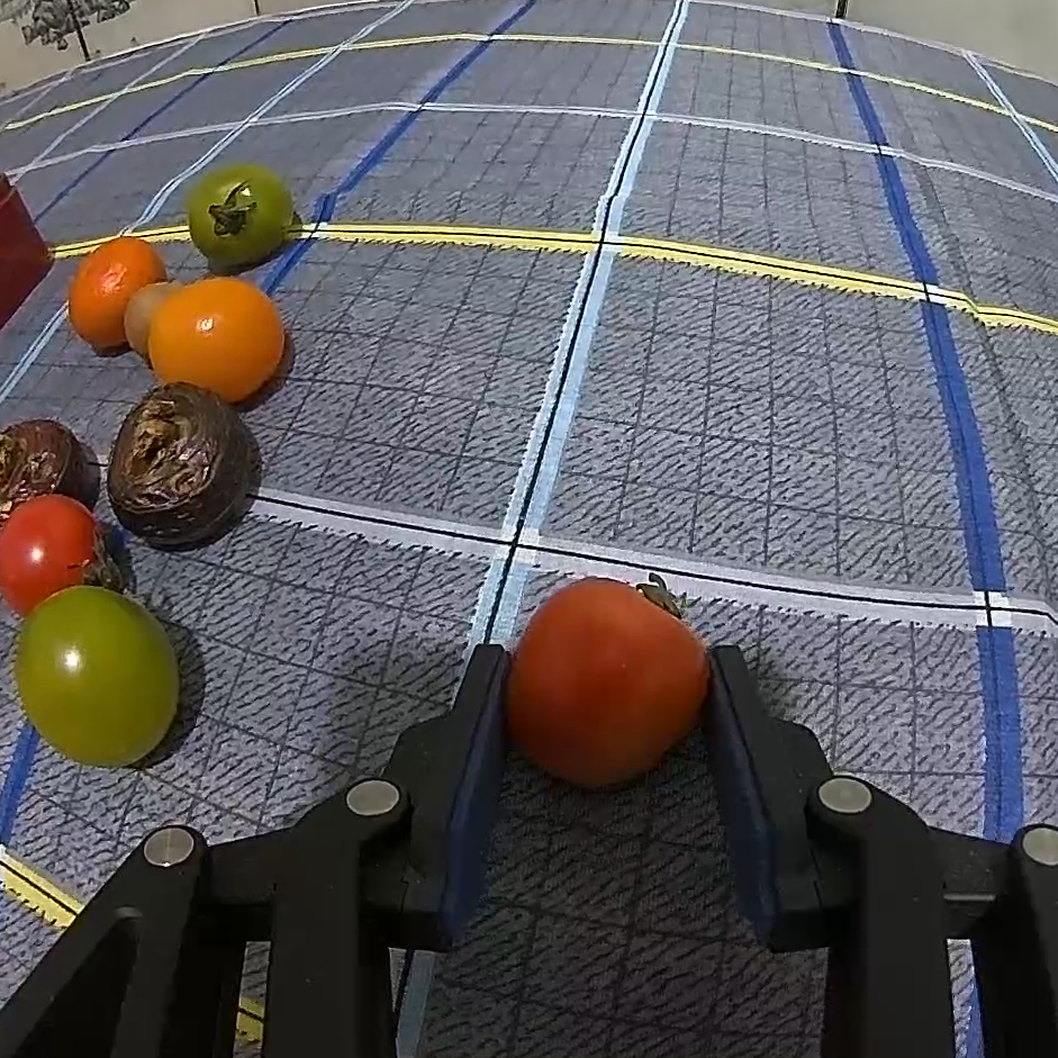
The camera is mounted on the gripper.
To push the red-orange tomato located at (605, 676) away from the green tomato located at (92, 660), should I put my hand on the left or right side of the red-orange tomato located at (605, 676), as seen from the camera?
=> left
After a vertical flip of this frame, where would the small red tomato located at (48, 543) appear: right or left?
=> left
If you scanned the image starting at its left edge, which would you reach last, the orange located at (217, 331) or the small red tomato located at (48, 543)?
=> the orange
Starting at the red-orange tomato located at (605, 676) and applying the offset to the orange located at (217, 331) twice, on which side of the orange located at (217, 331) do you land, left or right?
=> left
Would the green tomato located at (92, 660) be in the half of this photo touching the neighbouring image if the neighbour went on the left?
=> yes
